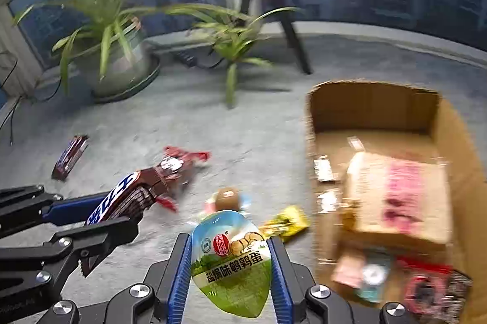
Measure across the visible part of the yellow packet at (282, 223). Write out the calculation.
Real size: about 2.8 cm
Opposite edges: (276, 214), (294, 238)
Apparent size = sqrt((294 - 276)^2 + (238 - 214)^2) = 30 px
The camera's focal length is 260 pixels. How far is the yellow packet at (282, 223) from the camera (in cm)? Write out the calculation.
Depth = focal length * real size / apparent size = 260 * 2.8 / 30 = 24.3 cm
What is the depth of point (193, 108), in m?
0.361
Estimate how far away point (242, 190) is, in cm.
26.5
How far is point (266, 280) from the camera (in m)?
0.107
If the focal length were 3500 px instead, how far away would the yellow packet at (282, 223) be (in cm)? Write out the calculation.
Depth = focal length * real size / apparent size = 3500 * 2.8 / 30 = 326.7 cm
